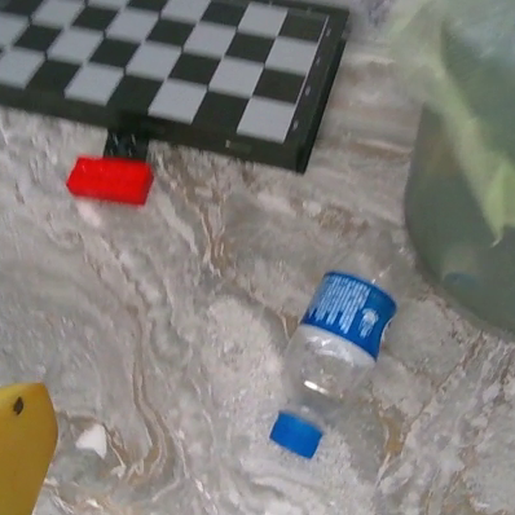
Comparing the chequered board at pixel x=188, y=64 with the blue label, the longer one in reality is the chequered board.
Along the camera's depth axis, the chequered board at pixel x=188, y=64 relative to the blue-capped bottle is farther.
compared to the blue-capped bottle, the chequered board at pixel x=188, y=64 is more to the left in this shot.
